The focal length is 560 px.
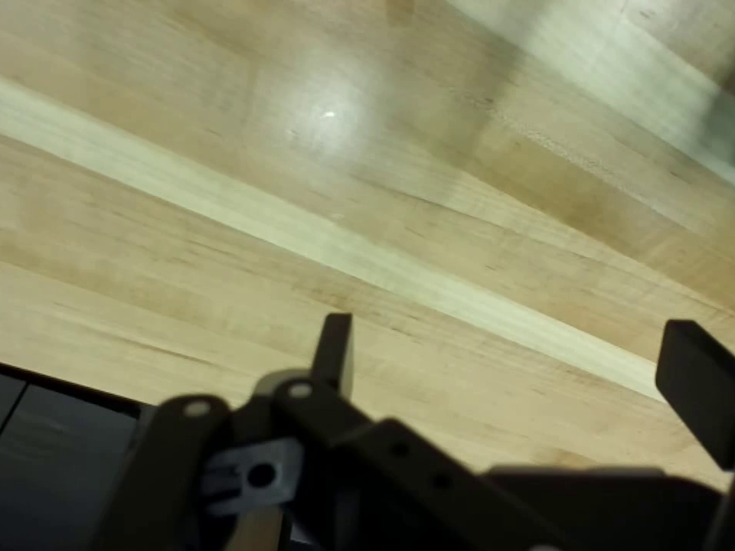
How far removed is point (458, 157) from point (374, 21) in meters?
0.06

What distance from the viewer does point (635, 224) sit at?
0.803 feet

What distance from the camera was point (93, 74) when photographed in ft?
0.70

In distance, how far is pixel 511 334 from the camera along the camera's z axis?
0.30 meters

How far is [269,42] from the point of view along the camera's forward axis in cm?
19.9

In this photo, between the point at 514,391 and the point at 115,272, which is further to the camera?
the point at 514,391

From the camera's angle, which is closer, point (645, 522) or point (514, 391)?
point (645, 522)

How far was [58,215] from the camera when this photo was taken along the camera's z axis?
265 mm

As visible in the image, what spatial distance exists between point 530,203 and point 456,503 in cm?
18.5

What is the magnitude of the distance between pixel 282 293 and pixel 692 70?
0.21 m

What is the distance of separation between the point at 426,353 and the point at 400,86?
164 millimetres

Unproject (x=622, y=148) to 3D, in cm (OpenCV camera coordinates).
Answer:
(10.2, -5.1, 21.8)

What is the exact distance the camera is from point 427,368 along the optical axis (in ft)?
1.09

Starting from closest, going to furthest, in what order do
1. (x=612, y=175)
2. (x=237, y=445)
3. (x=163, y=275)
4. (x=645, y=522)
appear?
(x=645, y=522) < (x=237, y=445) < (x=612, y=175) < (x=163, y=275)

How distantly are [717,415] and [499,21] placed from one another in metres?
0.14

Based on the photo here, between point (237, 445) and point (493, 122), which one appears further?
point (493, 122)

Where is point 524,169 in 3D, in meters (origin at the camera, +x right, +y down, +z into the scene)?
(0.065, -0.044, 0.228)

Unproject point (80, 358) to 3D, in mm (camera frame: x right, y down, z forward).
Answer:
(-171, 50, 348)

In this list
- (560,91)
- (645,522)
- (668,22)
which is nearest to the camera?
(645,522)

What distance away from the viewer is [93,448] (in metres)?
2.42

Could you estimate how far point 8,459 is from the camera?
2.25 metres

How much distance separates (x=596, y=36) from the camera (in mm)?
187

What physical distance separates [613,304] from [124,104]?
242mm
